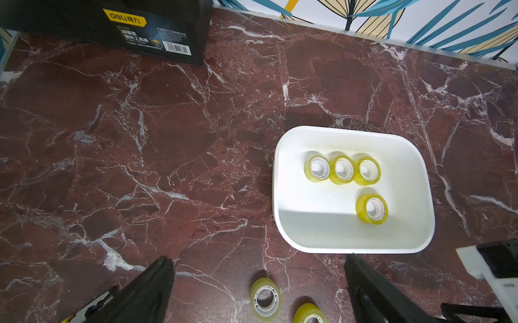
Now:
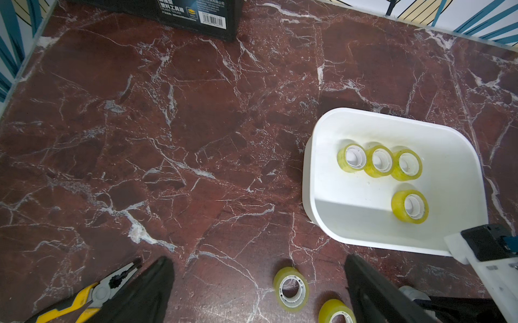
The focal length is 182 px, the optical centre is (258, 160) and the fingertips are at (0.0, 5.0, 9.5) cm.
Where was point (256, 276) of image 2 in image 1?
[232, 290]
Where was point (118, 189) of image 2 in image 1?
[91, 219]
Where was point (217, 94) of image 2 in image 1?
[187, 117]
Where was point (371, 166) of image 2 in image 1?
[334, 175]
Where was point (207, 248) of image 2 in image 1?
[184, 268]
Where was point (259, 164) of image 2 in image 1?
[230, 182]
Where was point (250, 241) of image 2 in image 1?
[225, 257]
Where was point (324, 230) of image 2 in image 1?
[287, 241]
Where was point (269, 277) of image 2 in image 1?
[245, 290]
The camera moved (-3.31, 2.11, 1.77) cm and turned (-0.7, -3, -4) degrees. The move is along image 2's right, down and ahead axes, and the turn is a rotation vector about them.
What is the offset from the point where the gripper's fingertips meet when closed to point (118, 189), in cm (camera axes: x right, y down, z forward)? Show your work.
In image 1: (91, 219)
Lens distortion: small, but non-square pixels can throw off triangulation
Depth by eye ≈ 25.5 cm
Right of the camera ≈ -19.7 cm
Down from the camera ≈ 3.9 cm
Offset = (right, down, depth) - fingertips = (-19.7, 3.9, 25.5) - (0.0, 5.0, 9.5) = (-19.7, -1.1, 16.0) cm
Would closing now pinch that exact spot? no
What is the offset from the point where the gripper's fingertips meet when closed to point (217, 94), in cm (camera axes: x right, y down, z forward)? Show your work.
In image 1: (187, 117)
Lens distortion: small, but non-square pixels can throw off triangulation
Depth by eye ≈ 30.2 cm
Right of the camera ≈ -6.9 cm
Down from the camera ≈ -10.3 cm
Offset = (right, down, depth) - fingertips = (-6.9, -10.3, 30.2) - (0.0, 5.0, 9.5) = (-6.9, -15.3, 20.7) cm
Would closing now pinch that exact spot? no
